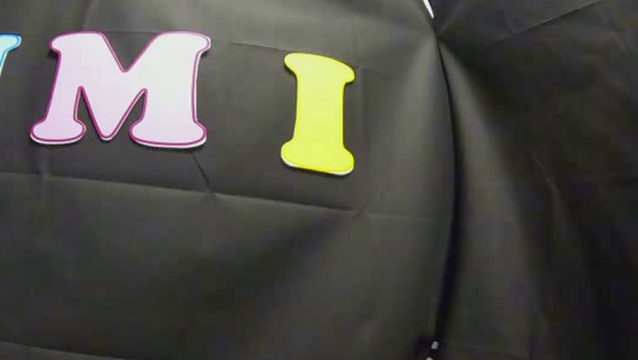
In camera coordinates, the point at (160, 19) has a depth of 75.7 cm.
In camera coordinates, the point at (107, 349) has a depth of 54.6 cm.
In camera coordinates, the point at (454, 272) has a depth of 81.8 cm.
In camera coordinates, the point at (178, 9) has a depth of 78.0 cm.
